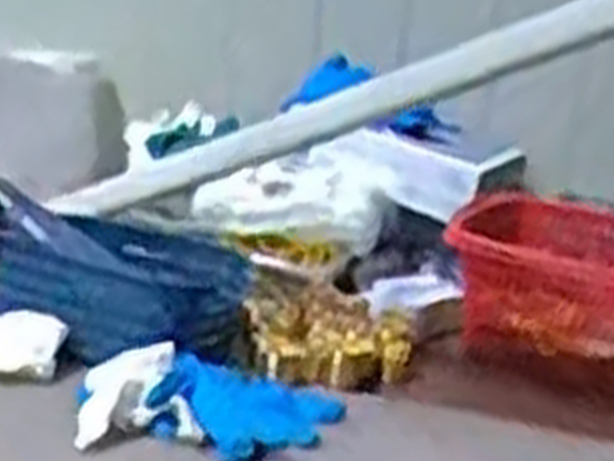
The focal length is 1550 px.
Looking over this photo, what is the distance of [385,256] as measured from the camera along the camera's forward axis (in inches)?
58.68

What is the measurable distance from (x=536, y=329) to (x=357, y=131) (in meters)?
0.267

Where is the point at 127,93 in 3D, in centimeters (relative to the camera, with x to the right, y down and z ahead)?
(-21.4, -16.3, 186.2)

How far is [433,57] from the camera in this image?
60.32 inches

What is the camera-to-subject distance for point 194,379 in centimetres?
113.2

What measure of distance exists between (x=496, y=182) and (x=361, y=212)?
0.496 ft

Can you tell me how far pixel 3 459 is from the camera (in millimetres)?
1069

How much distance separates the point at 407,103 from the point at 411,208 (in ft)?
0.484

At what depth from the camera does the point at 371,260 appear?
1.478 m

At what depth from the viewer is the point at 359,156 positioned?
147.9cm

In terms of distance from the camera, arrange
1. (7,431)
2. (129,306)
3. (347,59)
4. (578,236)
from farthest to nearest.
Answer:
(347,59) → (578,236) → (129,306) → (7,431)

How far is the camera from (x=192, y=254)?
50.85 inches

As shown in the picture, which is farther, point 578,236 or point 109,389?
point 578,236

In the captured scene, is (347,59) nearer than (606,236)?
No

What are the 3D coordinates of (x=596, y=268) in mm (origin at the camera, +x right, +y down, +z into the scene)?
(248, 33, 1324)

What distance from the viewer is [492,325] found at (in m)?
1.348

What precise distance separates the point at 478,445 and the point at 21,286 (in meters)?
0.402

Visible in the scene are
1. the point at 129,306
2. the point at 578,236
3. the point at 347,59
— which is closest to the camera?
the point at 129,306

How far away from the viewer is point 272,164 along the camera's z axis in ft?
4.768

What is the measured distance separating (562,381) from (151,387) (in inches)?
13.93

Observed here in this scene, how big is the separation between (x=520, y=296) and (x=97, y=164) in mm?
524

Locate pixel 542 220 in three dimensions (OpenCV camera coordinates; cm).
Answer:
(21.4, -0.9, 140.8)

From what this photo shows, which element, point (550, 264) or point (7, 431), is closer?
point (7, 431)
